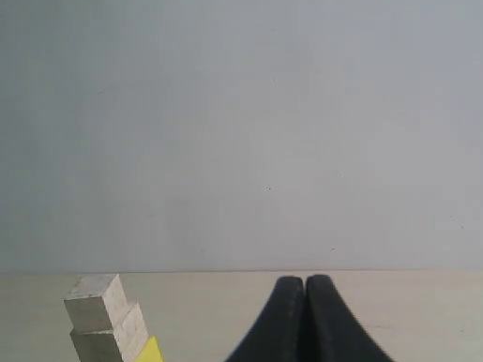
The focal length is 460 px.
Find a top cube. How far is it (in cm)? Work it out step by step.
Pixel: (97, 302)
Opposite edges: (87, 277), (105, 330)
Apparent span = sqrt((105 - 87)^2 + (330 - 277)^2) = 56 px
Real span: about 5.6 cm
Distance = focal length * real span / apparent span = 460 * 5.6 / 56 = 46.0 cm
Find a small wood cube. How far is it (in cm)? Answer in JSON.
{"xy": [111, 350], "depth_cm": 45.8}
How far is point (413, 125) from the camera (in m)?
0.69
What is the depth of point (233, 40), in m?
0.70
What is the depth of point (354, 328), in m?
0.09
